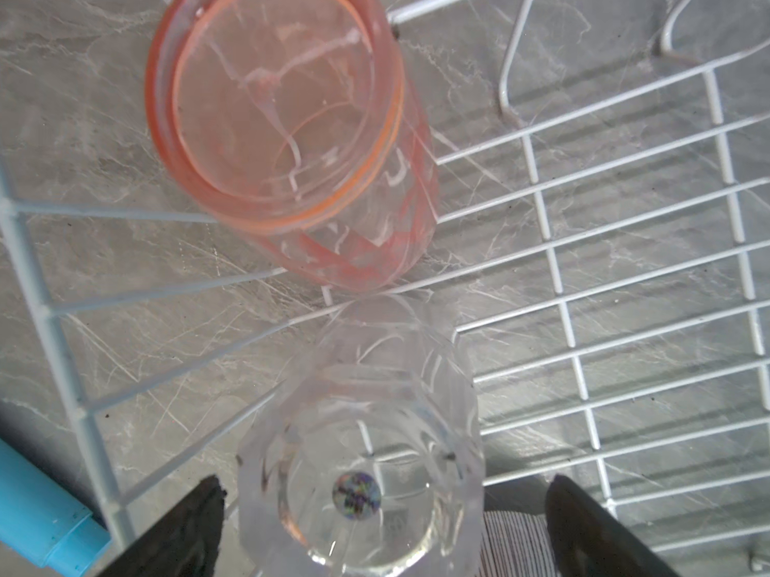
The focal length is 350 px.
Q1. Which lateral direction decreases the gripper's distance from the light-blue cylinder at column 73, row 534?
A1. Left.

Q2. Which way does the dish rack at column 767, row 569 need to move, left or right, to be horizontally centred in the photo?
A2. Left.

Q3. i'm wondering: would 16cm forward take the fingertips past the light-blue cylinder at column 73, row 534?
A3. Yep.

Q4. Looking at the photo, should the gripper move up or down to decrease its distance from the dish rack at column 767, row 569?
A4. Down.

